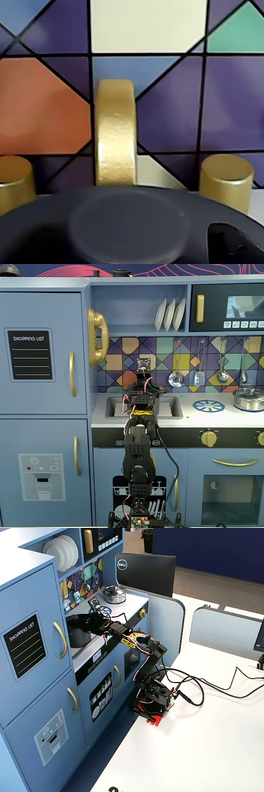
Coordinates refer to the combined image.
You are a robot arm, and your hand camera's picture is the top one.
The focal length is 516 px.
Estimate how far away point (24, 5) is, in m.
0.237
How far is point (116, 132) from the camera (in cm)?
19.3
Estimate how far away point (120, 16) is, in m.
0.241
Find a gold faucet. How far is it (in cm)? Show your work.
Pixel: (116, 132)
Edge pixels: (95, 132), (136, 132)
Span in the image = 136 - 95 = 41 px
Actual span ~ 1.6 cm
Depth = focal length * actual span / span in the image = 516 * 1.6 / 41 = 20.1 cm
